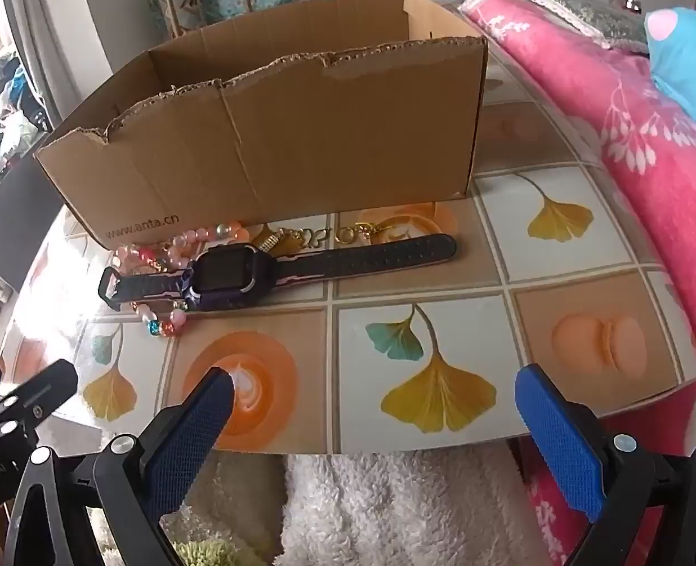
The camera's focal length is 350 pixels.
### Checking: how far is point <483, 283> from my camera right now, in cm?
18.4 centimeters

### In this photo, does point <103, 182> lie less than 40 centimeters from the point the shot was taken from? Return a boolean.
true

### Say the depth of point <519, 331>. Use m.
0.165 meters

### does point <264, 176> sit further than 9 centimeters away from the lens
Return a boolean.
true

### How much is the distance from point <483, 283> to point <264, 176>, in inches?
5.7 inches

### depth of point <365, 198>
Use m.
0.220 meters

